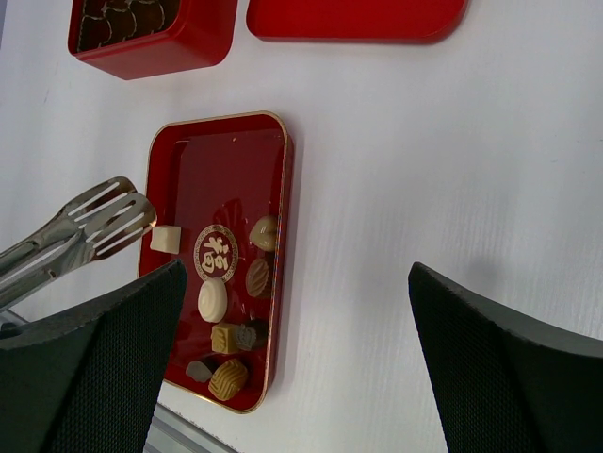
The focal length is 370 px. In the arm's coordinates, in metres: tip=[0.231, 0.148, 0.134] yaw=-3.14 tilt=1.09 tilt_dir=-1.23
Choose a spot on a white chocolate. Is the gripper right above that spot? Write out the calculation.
White chocolate: at (166, 236)
Where the gripper would land: (394, 271)
Gap right in the image ~ -0.212 m
Gap up in the image ~ 0.030 m
Image right, in the arm's axes = (cos(yaw), sin(yaw)) = (cos(-3.14), sin(-3.14)) = (-1.000, -0.002)
Image up, in the arm's axes = (-sin(yaw), cos(yaw)) = (0.002, -1.000)
Move = gap right * image right + gap up * image up = -0.212 * (-1.000, -0.002) + 0.030 * (0.002, -1.000) = (0.212, -0.030) m
Goal = tip + move = (0.231, 0.148) + (0.212, -0.030) = (0.443, 0.118) m
Distance to move = sqrt(0.212**2 + (-0.030)**2) = 0.214 m
Lined up (within 0.02 m)? 0.214 >= 0.02, so no
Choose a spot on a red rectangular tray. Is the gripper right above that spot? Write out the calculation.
Red rectangular tray: at (198, 41)
Where the gripper would land: (394, 271)
Gap right in the image ~ -0.156 m
Gap up in the image ~ 0.196 m
Image right, in the arm's axes = (cos(yaw), sin(yaw)) = (cos(-3.14), sin(-3.14)) = (-1.000, -0.002)
Image up, in the arm's axes = (-sin(yaw), cos(yaw)) = (0.002, -1.000)
Move = gap right * image right + gap up * image up = -0.156 * (-1.000, -0.002) + 0.196 * (0.002, -1.000) = (0.156, -0.196) m
Goal = tip + move = (0.231, 0.148) + (0.156, -0.196) = (0.387, -0.048) m
Distance to move = sqrt(0.156**2 + (-0.196)**2) = 0.251 m
Lined up (within 0.02 m)? 0.251 >= 0.02, so no
